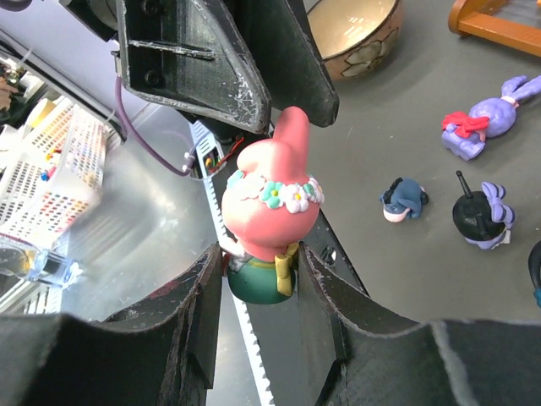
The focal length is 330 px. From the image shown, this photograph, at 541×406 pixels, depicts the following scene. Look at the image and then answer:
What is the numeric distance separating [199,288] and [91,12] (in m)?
0.241

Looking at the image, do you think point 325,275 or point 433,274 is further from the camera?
point 433,274

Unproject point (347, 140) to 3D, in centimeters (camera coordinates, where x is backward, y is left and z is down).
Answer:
(-37.6, -8.7, -7.4)

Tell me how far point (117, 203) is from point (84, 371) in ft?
2.090

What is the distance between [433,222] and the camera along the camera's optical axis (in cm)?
28.1

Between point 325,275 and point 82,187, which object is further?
point 82,187

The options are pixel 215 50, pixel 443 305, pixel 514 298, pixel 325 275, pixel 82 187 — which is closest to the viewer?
pixel 325 275

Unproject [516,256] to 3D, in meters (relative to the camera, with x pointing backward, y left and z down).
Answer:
(-0.237, -0.178, 0.037)

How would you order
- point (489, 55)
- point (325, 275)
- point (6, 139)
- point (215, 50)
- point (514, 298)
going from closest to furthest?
point (325, 275) → point (215, 50) → point (514, 298) → point (489, 55) → point (6, 139)

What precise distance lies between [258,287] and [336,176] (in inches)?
9.78

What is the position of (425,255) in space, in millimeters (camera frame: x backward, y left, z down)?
(-273, -128, 41)

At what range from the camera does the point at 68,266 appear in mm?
583

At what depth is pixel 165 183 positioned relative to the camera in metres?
0.553

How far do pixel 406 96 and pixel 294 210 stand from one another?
0.978 ft

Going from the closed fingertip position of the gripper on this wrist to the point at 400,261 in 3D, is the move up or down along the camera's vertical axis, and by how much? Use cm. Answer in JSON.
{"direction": "down", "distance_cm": 2.8}

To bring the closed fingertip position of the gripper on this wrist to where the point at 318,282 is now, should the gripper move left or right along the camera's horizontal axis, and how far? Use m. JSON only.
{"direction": "right", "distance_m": 0.018}

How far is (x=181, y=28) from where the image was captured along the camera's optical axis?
0.459ft

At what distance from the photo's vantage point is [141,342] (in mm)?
49

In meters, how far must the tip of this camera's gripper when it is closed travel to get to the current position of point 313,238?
0.198

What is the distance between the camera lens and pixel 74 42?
61.7 cm

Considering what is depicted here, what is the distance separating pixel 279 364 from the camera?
0.970 feet

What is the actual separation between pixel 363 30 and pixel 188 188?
323 mm

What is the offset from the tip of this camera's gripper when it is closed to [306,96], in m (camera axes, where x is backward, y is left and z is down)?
(-0.006, -0.021, -0.071)

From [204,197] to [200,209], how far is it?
18 millimetres

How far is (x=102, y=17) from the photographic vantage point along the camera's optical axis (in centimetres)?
22.7

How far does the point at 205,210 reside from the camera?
1.508 ft

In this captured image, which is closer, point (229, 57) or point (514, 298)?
point (229, 57)
